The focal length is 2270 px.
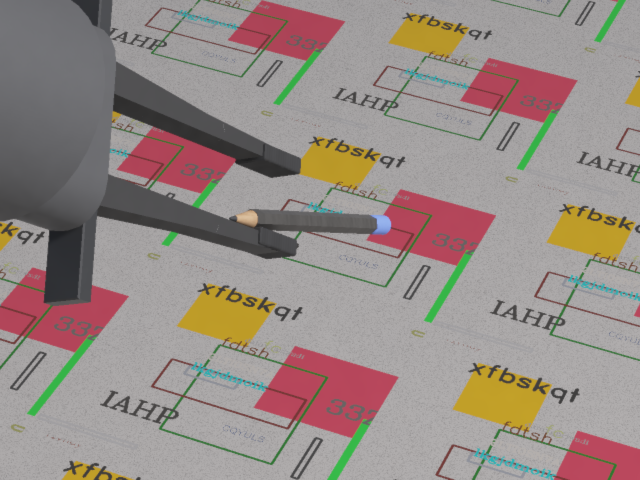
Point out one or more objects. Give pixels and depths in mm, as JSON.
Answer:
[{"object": "pencil", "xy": [314, 221], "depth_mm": 791}]

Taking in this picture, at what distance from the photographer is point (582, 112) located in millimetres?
2470

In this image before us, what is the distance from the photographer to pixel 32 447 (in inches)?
79.09

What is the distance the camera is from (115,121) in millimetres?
2419

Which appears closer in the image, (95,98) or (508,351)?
(95,98)

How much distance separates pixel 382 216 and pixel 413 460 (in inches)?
47.47

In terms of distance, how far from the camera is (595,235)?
2293 millimetres

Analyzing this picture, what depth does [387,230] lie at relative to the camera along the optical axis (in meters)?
0.830

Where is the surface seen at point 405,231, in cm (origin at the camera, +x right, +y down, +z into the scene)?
(8.6, -0.9, 228.5)

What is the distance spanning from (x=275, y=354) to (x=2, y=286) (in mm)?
279

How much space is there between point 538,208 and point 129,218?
5.367 ft

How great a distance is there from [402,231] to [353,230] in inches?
57.98

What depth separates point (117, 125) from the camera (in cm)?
241.3

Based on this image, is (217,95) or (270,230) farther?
(217,95)

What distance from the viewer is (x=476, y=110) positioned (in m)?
2.464

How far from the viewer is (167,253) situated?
7.348 feet

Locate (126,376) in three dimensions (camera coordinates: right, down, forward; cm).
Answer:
(-17.8, 12.6, 209.0)
